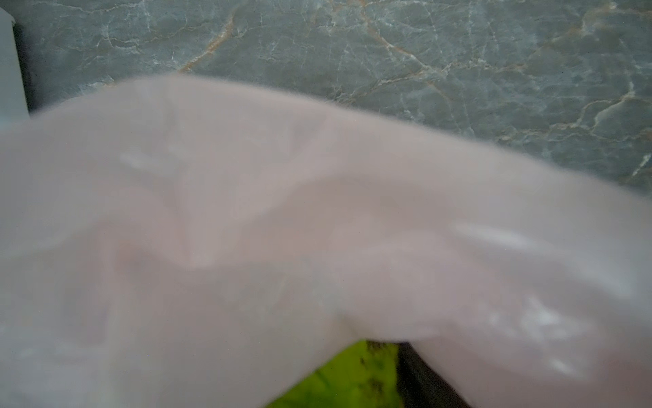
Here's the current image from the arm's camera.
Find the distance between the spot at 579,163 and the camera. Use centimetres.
It's roughly 14.1 cm from the lens.
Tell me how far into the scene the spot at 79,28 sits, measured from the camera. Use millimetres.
Depth: 192 mm.
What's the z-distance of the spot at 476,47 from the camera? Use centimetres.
The camera is 16.2 cm from the spot at 476,47.
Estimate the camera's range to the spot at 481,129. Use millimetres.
Around 149 mm.
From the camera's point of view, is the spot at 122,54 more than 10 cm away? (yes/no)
Yes
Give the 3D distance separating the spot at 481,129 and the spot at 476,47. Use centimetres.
Somewhere around 6.0 cm.
